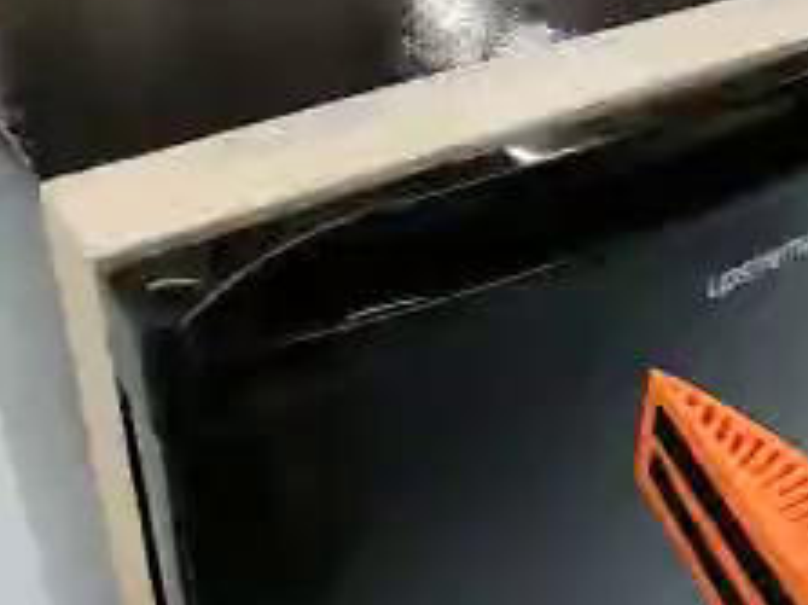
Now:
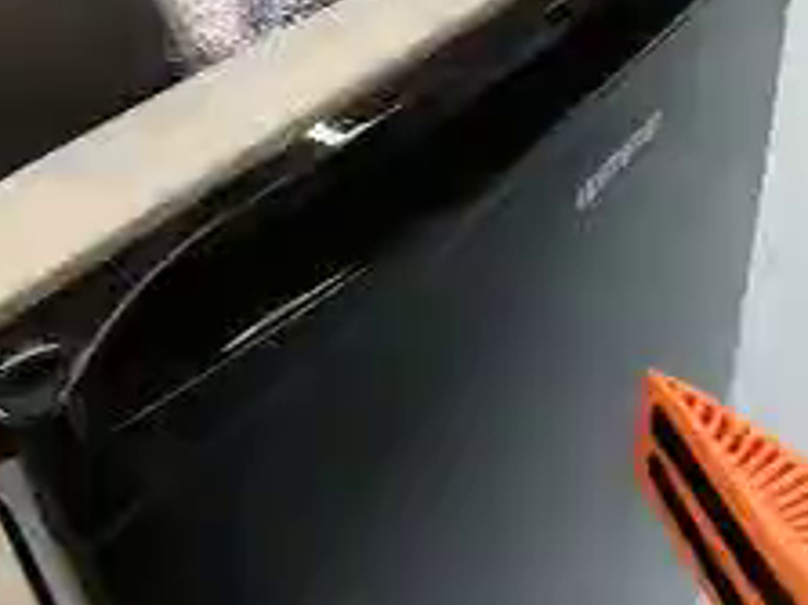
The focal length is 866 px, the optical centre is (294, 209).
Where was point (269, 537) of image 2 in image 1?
[337, 490]
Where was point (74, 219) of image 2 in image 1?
[246, 183]
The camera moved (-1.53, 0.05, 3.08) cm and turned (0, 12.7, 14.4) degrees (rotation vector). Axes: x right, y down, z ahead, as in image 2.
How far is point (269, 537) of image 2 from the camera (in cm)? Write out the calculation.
In image 1: (337, 490)
Lens distortion: small
Corrected for the turn = (337, 490) rotated by (0, -12.7, -14.4) degrees = (215, 496)
Parallax in x = 215 - 269 = -54 px
Pixels from centre = 215 - 294 = -79 px
Depth = (focal length * move right - pixels from centre * move ahead) / parallax = (866 * (-1.53) - (-79) * 3.08) / (-54) = (-1324.98 - (-243.32)) / (-54) = -1081.66 / (-54) = 20.0 cm
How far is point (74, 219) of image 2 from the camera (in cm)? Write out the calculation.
In image 1: (246, 183)
Lens distortion: small
Corrected for the turn = (246, 183) rotated by (0, -12.7, -14.4) degrees = (45, 220)
Parallax in x = 45 - 74 = -29 px
Pixels from centre = 45 - 294 = -249 px
Depth = (focal length * move right - pixels from centre * move ahead) / parallax = (866 * (-1.53) - (-249) * 3.08) / (-29) = (-1324.98 - (-766.92)) / (-29) = -558.06 / (-29) = 19.2 cm
